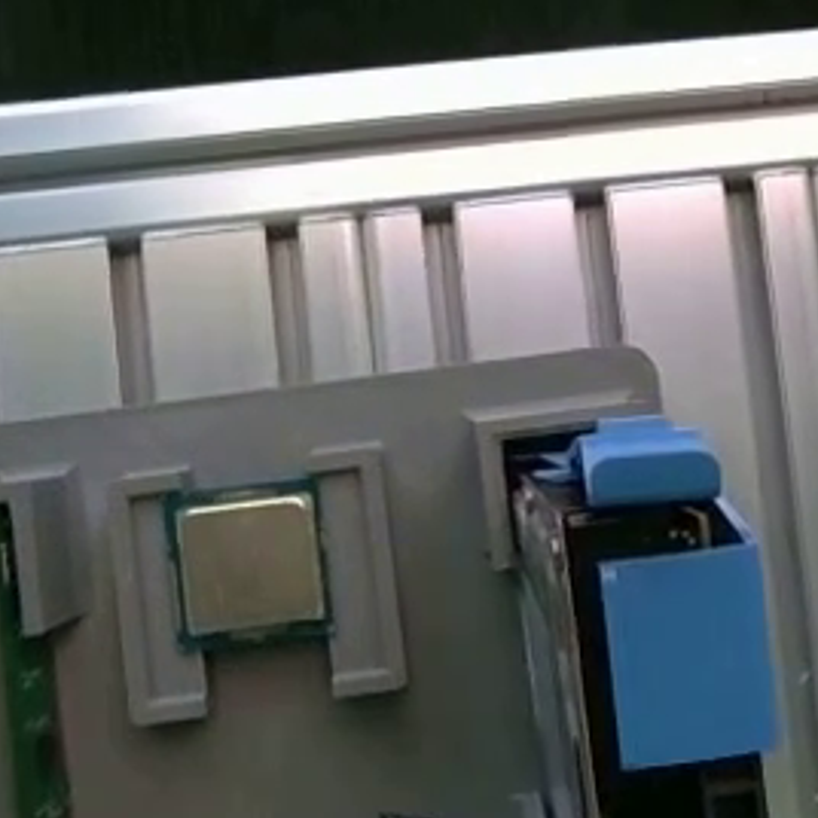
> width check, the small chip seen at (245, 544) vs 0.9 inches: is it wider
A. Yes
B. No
A.
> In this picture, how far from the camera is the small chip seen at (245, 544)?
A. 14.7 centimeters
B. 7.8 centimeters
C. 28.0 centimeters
C.
